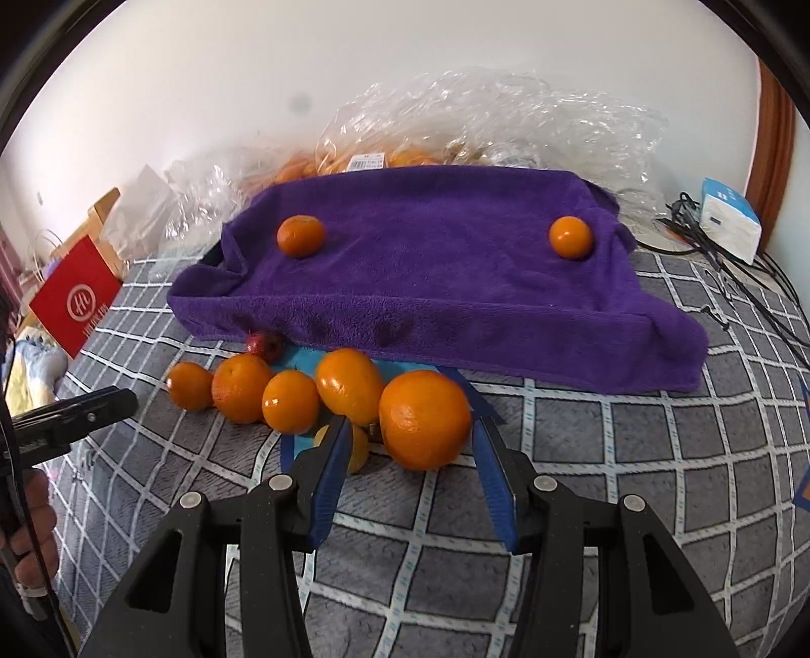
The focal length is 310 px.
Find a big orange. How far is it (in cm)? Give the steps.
Position in the image: (426, 419)
Edge pixels: (425, 370), (425, 469)
Span in the image = 469 − 370 = 99 px
Physical span ≈ 4.0 cm
Distance = focal length × physical span / span in the image = 310 × 4.0 / 99 = 12.5 cm
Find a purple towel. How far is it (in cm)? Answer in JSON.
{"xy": [437, 265], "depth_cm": 21.5}
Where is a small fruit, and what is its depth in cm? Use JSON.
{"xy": [190, 380], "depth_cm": 15.3}
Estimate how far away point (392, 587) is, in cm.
9.7
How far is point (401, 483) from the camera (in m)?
0.130
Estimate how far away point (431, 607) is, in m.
0.090
